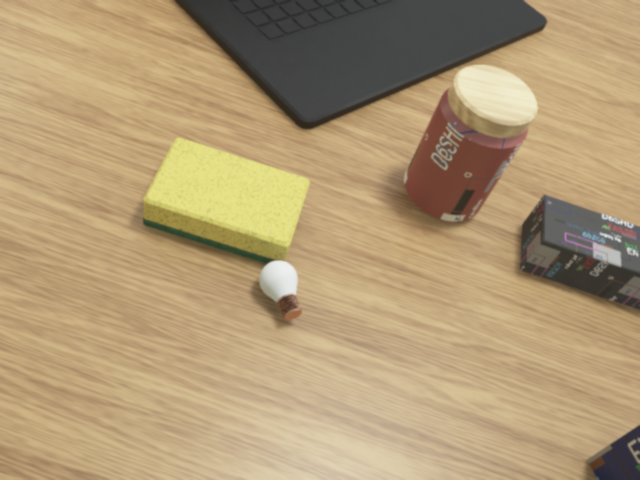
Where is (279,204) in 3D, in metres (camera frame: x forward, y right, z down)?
(0.441, -0.026, -0.023)

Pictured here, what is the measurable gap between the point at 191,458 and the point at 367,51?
0.38m

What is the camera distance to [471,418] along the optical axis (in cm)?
40.8

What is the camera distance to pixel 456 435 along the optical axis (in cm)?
39.9

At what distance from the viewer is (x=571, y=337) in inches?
18.24

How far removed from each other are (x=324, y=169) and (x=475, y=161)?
116 mm

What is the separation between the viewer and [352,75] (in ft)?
1.85

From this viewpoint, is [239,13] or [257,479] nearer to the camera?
[257,479]

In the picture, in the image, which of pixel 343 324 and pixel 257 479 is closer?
pixel 257 479

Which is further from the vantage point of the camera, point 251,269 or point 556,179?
point 556,179

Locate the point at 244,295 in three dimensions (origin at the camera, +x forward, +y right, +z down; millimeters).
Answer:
(425, -48, 35)

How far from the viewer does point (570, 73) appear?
0.66 metres

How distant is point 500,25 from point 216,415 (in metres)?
0.49

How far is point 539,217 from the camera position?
1.590 ft

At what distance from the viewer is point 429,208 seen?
49.2cm

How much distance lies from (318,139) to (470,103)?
139 millimetres

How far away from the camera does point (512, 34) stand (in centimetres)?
66.1
